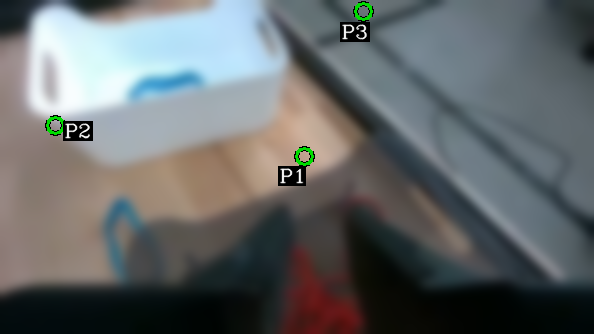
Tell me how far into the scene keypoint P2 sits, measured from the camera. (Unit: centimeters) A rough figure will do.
22cm.
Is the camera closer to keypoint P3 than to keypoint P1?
Nope.
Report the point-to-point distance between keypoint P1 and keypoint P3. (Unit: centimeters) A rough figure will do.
197cm.
